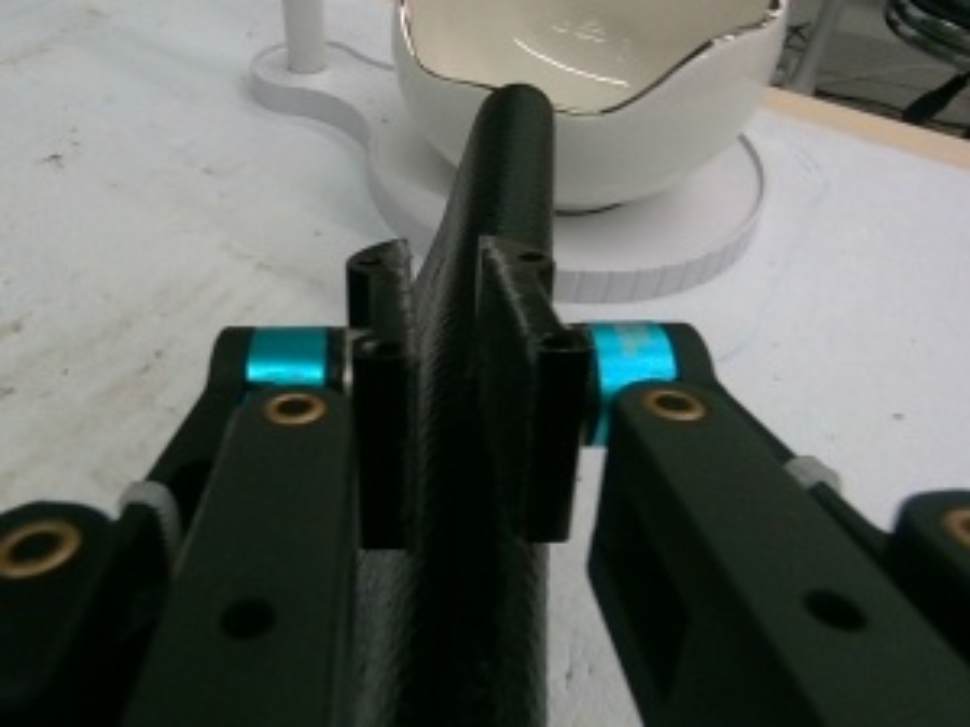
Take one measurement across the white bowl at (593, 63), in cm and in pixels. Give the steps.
Actual span ≈ 12.0 cm
Edges: (399, 80), (764, 80)
Span in pixels = 764 − 399 = 365 px
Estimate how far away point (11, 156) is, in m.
0.33
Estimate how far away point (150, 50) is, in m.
0.41
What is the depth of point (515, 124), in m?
0.19
